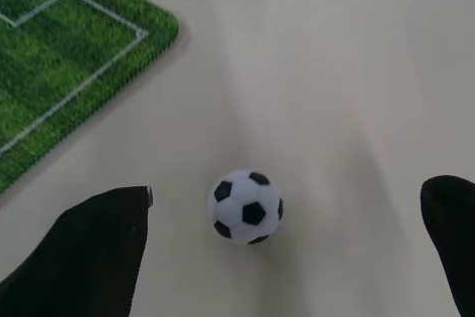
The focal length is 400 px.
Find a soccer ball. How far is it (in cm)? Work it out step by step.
Position in the image: (245, 201)
Edges: (208, 207), (282, 207)
Apparent size = 282 - 208 = 74 px
True size ≈ 2.4 cm
Depth = focal length · true size / apparent size = 400 · 2.4 / 74 = 13.0 cm
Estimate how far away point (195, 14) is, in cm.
19.4
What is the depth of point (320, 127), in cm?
15.8
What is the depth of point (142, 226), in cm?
9.6
